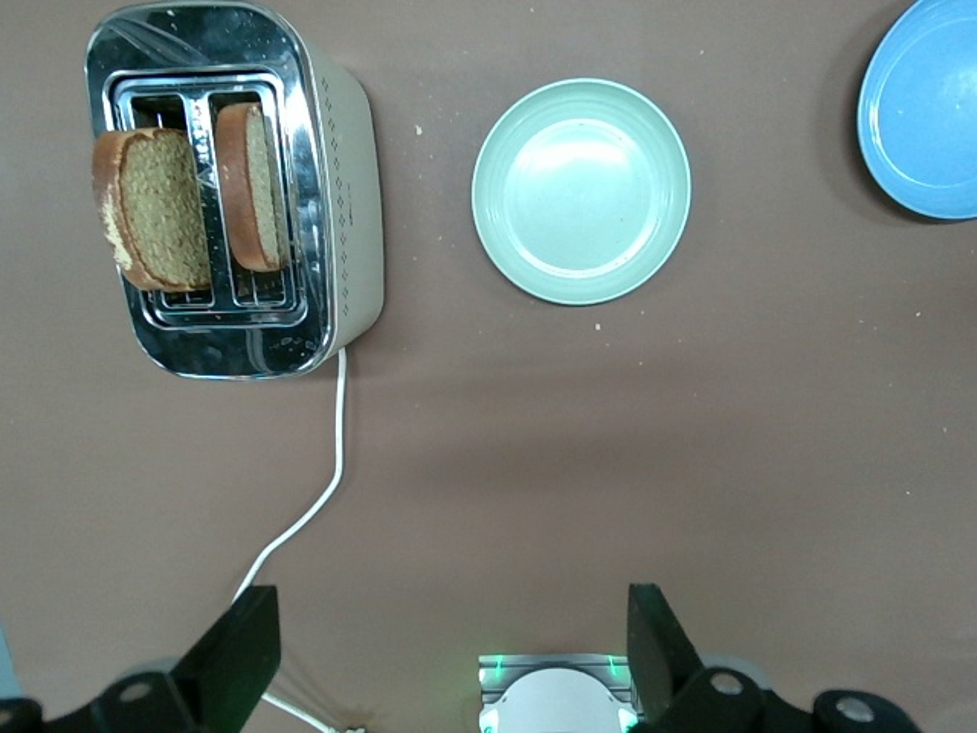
How wide is the pale mint-green plate at column 582, row 184, so I know how far to open the claw?
Answer: Probably around 19.8 cm.
How long is it, the bread slice at column 249, row 199?
Answer: About 10.3 cm.
If you measured from the camera, would the bread slice at column 249, row 199 or the blue plate at column 918, row 103 be closer?
Answer: The bread slice is closer.
closer one? the toaster / the pale mint-green plate at column 582, row 184
Answer: The toaster is closer.
